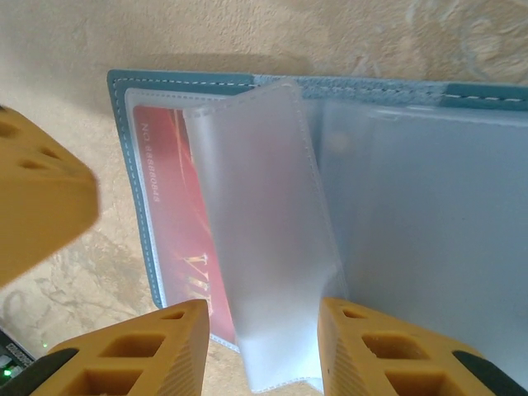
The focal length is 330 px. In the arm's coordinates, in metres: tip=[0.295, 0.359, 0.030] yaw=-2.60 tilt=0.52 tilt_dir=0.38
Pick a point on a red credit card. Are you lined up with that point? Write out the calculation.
Red credit card: pixel (187, 259)
Going straight down, the gripper lands at: (267, 310)
Error right in the image ≈ -0.041 m
Error up in the image ≈ -0.002 m
Image right, in the arm's axes = (cos(yaw), sin(yaw)) = (cos(-2.60), sin(-2.60)) = (-0.857, -0.516)
Image up, in the arm's axes = (-sin(yaw), cos(yaw)) = (0.516, -0.857)
Move = error right * image right + error up * image up = -0.041 * (-0.857, -0.516) + (-0.002) * (0.516, -0.857) = (0.034, 0.023) m
Goal = tip + move = (0.295, 0.359) + (0.034, 0.023) = (0.329, 0.382) m
Length of the move = sqrt(0.034^2 + 0.023^2) = 0.041 m
Lined up (within 0.02 m)? 0.041 >= 0.02, so no
